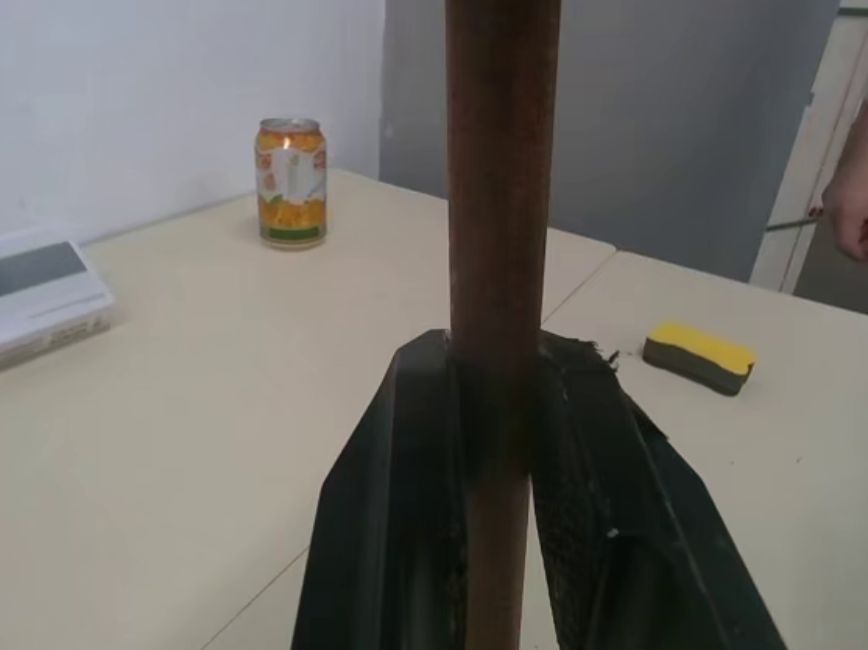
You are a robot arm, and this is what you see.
how long the yellow sponge in real life
Answer:
2.6 inches
